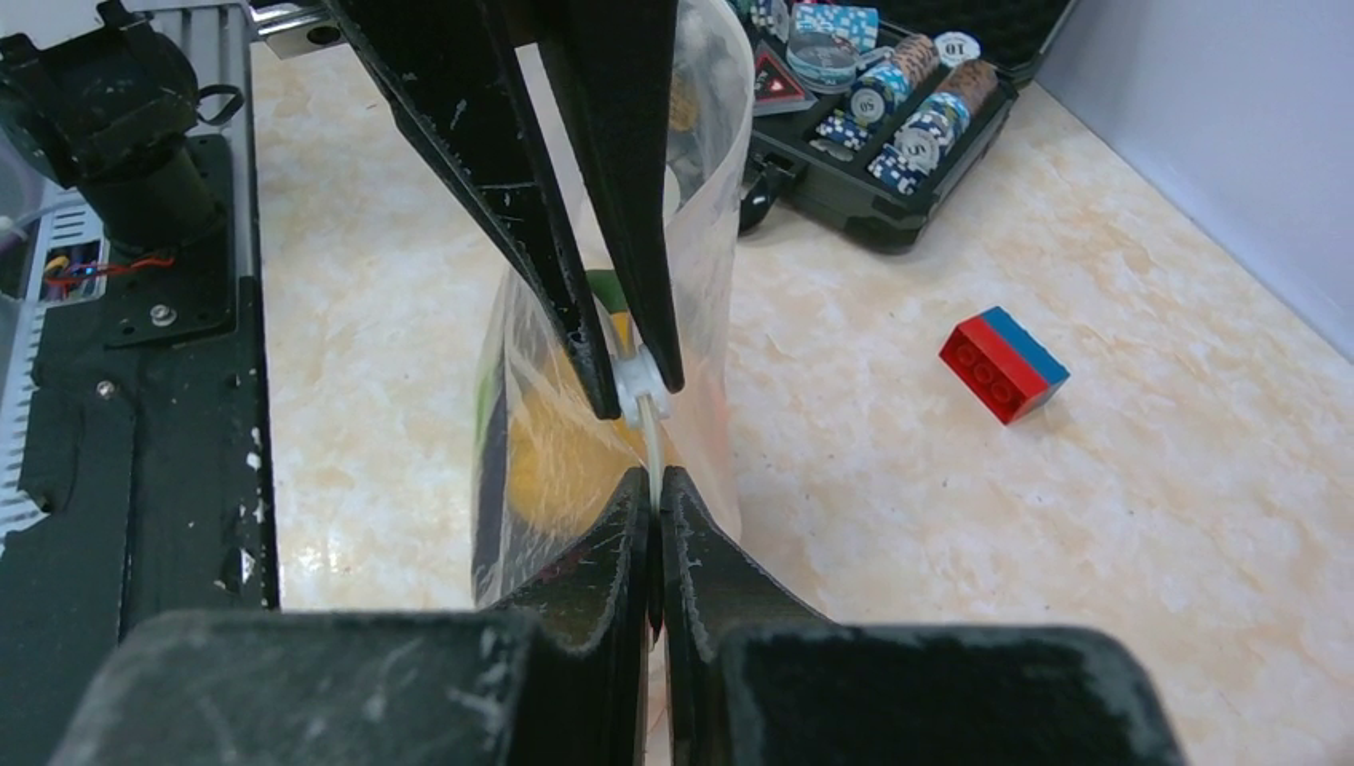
What is the distance between the camera and the red-and-blue brick at <1005, 364> in metres? Leave out the unit.
0.420
real length of the red-and-blue brick at <1005, 364> in metres? Leave out the unit.
0.070
Teleop here, how wide is the red-and-blue brick at <1005, 364> so I can set the jaws in metres? Leave out the unit.
0.048
i need the depth for the zipper at <647, 422>
Give it in metres. Leave out the unit.
0.132
